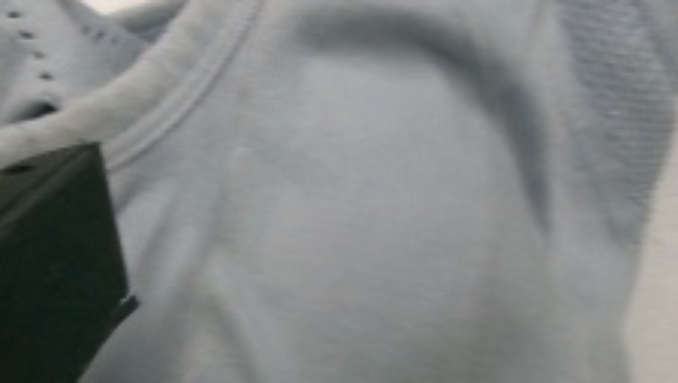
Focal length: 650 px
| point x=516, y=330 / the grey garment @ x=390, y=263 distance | 2.7 cm |
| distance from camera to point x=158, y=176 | 13.1 cm |
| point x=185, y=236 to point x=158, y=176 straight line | 1.3 cm |
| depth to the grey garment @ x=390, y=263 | 11.8 cm |
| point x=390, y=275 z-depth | 11.7 cm |
